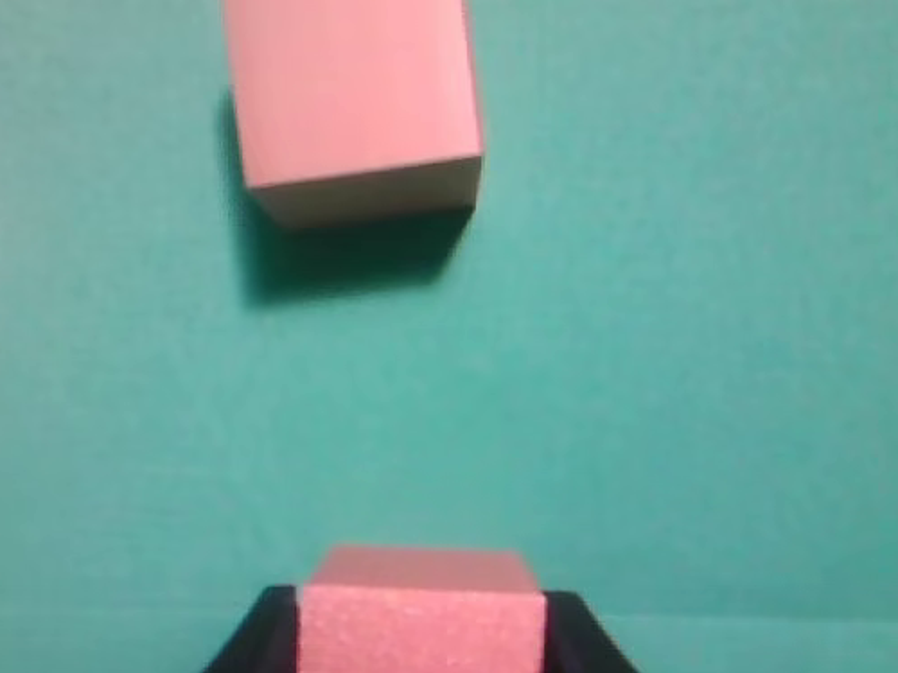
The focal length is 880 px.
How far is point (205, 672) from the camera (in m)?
0.094
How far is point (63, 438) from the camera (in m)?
0.137
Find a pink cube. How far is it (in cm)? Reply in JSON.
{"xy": [356, 97], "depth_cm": 10.7}
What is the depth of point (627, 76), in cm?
14.0
